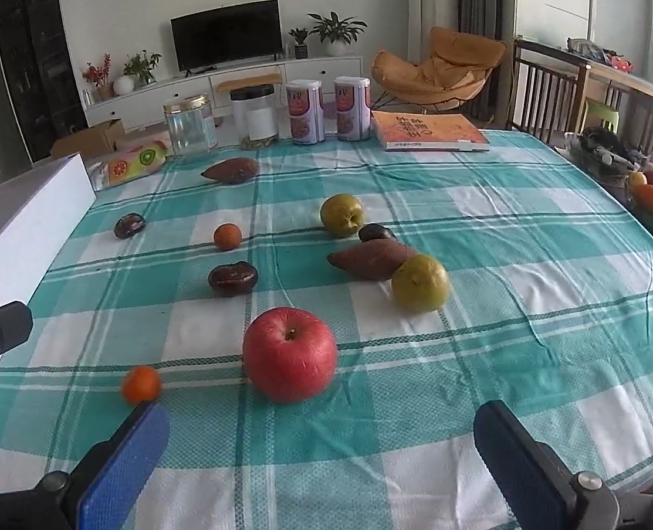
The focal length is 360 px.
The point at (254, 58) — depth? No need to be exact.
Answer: about 2588 mm
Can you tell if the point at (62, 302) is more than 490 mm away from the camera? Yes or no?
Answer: no
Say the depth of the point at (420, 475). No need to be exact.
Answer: about 205 mm
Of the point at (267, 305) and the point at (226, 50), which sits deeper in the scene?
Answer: the point at (226, 50)
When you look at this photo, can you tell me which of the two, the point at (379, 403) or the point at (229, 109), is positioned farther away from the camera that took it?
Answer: the point at (229, 109)
